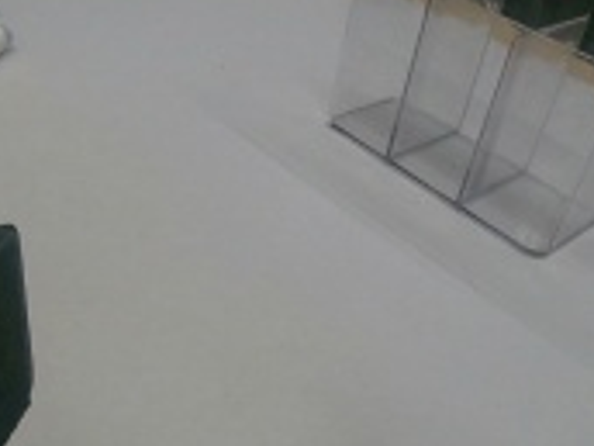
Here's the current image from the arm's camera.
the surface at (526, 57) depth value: 282 millimeters
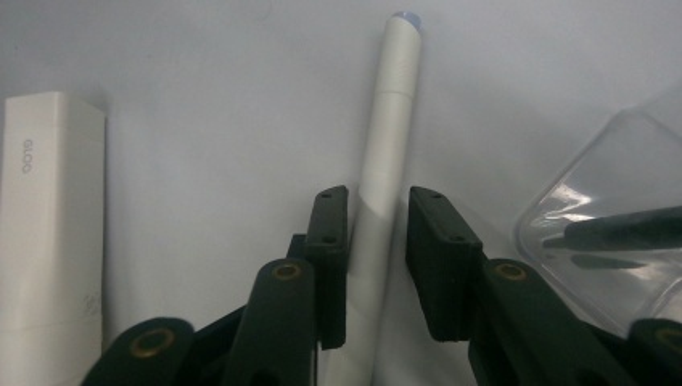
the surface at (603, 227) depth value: 86 millimeters
